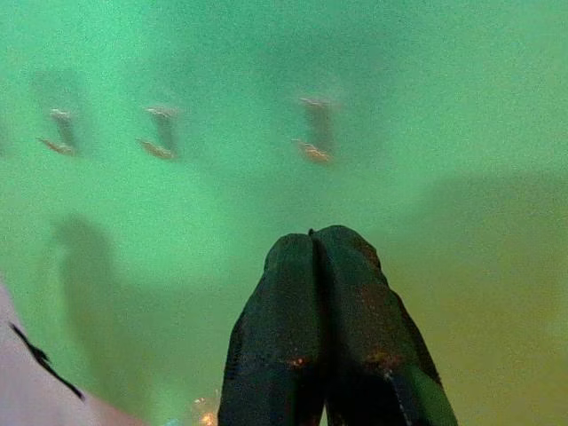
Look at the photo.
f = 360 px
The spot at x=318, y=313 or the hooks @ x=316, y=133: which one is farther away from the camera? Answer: hooks @ x=316, y=133
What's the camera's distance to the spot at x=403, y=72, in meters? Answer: 0.120
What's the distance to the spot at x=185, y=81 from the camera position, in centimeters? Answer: 16.3
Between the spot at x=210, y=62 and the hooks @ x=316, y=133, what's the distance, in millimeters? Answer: 56
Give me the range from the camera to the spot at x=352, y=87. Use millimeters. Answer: 129
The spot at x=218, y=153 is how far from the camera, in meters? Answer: 0.170
